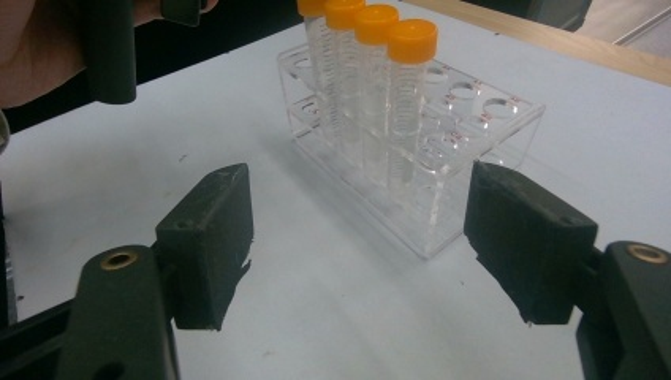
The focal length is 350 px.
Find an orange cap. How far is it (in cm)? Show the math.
Location: (413, 34)
Opposite edges: (388, 41), (435, 41)
Apparent size = 435 - 388 = 47 px
Physical size: about 1.9 cm
Depth = focal length * physical size / apparent size = 350 * 1.9 / 47 = 14.1 cm
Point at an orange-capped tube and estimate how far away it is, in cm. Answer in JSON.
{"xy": [339, 21], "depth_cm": 16.9}
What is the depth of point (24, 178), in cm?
28.5
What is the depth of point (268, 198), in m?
0.25
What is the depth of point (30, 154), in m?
0.31
